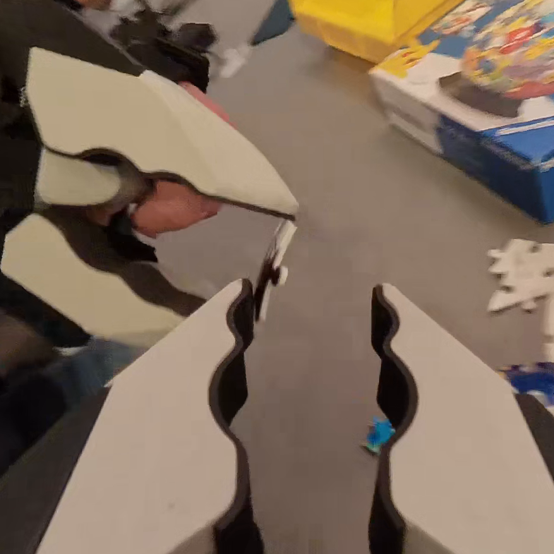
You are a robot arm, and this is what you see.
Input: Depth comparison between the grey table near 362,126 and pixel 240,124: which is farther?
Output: Pixel 240,124
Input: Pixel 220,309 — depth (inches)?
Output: 4.6 in
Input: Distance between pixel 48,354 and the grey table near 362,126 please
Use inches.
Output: 15.3 in
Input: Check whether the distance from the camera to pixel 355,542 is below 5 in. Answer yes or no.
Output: No
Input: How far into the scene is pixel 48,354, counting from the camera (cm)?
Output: 54.3 cm
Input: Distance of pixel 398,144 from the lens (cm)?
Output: 41.8 cm
